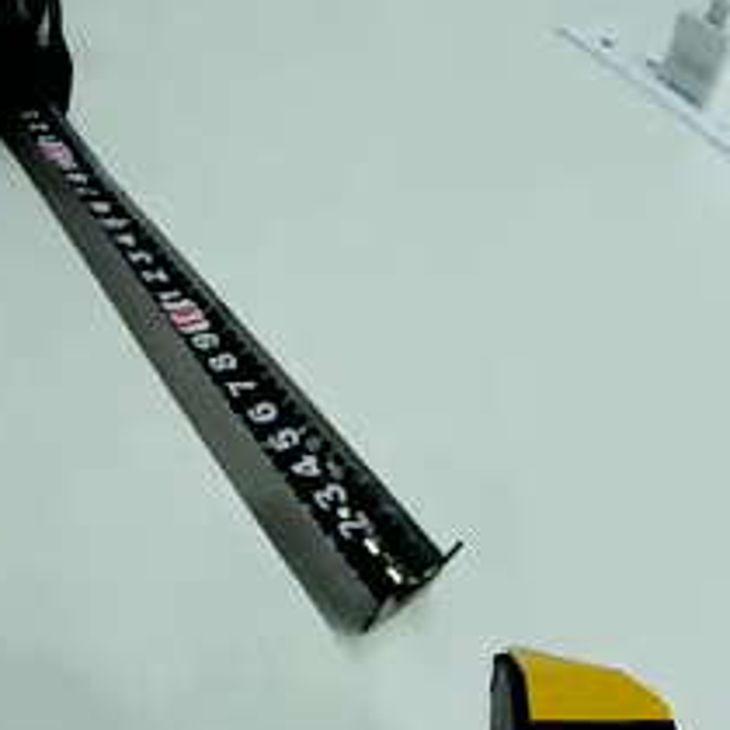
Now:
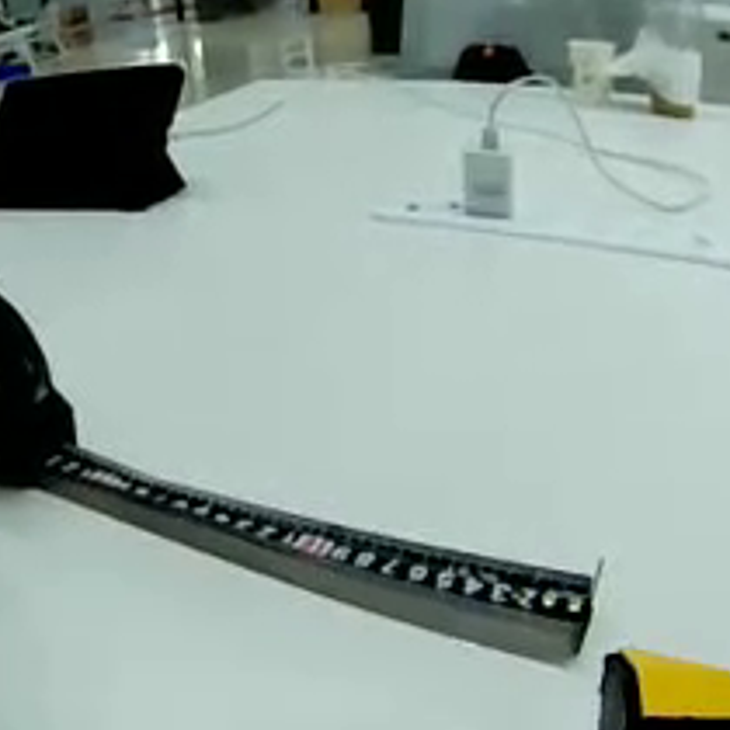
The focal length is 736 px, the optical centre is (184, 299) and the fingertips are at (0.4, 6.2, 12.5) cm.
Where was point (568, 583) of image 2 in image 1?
[411, 541]
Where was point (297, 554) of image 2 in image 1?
[165, 317]
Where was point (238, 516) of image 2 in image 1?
[144, 245]
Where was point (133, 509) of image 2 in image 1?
[57, 190]
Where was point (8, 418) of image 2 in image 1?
[1, 54]
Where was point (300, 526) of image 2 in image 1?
[193, 289]
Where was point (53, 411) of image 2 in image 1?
[53, 65]
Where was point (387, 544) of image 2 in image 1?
[259, 360]
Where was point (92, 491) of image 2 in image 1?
[36, 158]
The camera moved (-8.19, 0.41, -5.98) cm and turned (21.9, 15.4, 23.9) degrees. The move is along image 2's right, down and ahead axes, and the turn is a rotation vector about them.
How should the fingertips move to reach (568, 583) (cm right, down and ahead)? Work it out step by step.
In image 1: (411, 541)
Lens distortion: too large to triangulate
Depth by eye ≈ 20.5 cm
Right of the camera ≈ 12.6 cm
Down from the camera ≈ 9.3 cm
Offset = (right, down, depth) - fingertips = (12.6, 9.3, 20.5) - (0.4, 6.2, 12.5) = (12.2, 3.1, 8.0) cm
Is that point where the fingertips would close? no
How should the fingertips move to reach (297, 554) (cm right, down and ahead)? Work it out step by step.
In image 1: (165, 317)
Lens distortion: small
Corrected for the turn = (165, 317) rotated by (-21.9, -15.4, -23.9) degrees = (28, 669)
Parallax in x = 28 - 297 = -269 px
Pixels from centre = 28 - 184 = -156 px
Depth = (focal length * move right - pixels from centre * move ahead) / parallax = (736 * (-8.19) - (-156) * (-5.98)) / (-269) = (-6027.84 - 932.88) / (-269) = -6960.72 / (-269) = 25.9 cm
Right of the camera ≈ 4.2 cm
Down from the camera ≈ 9.4 cm
Offset = (right, down, depth) - fingertips = (4.2, 9.4, 25.9) - (0.4, 6.2, 12.5) = (3.8, 3.2, 13.4) cm
Is that point where the fingertips would close? no
